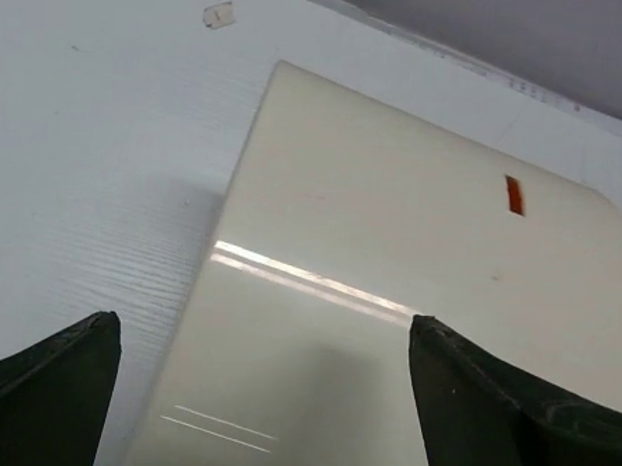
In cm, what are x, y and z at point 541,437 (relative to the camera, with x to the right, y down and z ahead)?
(3.1, 2.7, 7.3)

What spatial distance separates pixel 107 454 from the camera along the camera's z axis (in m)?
0.370

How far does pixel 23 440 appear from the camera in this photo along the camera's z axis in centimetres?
9.1

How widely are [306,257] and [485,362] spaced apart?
89 millimetres

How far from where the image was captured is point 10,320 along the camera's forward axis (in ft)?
1.225

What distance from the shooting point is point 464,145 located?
23.9 centimetres

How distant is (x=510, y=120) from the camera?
1.796 feet

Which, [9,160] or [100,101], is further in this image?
[100,101]

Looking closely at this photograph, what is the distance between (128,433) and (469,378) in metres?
0.340

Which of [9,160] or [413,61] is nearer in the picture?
[9,160]

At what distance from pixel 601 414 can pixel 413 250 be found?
118 millimetres

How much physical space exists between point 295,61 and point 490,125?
0.196 metres

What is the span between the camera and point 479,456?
95 millimetres

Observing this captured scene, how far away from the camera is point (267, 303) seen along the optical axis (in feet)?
0.589

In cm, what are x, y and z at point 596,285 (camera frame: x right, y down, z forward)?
(10.9, 2.0, 21.5)

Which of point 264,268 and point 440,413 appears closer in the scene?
point 440,413

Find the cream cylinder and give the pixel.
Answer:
(400,341)

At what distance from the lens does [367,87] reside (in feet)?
1.663
